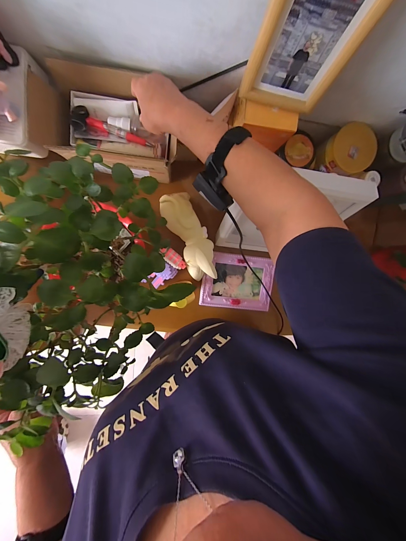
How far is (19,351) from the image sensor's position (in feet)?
0.66

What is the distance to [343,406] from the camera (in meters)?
0.14

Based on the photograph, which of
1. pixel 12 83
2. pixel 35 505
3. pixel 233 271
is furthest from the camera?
pixel 233 271

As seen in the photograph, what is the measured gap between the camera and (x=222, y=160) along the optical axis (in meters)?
0.28

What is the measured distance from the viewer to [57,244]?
0.719ft

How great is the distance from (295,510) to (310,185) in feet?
0.89

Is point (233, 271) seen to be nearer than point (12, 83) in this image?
No

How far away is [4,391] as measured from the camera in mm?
219

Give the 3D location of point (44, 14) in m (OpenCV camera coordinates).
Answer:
(-0.220, -0.355, 0.302)

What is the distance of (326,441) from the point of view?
5.38 inches

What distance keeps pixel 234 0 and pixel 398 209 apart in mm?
722

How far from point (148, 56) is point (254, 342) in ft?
1.51

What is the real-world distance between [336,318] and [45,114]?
0.55 metres

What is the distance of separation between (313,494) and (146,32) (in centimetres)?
52.9

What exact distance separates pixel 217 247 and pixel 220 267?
6.0 centimetres

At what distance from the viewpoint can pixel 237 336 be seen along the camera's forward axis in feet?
0.80

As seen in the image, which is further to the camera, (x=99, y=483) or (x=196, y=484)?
(x=99, y=483)

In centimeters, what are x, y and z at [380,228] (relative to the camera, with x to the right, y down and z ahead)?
(58.4, -13.7, 71.5)

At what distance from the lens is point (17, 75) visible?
356mm

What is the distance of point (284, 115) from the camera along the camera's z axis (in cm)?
35.9

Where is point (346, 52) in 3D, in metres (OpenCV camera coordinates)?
(0.178, -0.270, 0.270)

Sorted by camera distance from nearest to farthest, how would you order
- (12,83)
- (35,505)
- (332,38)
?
(332,38) → (35,505) → (12,83)

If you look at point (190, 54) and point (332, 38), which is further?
point (190, 54)
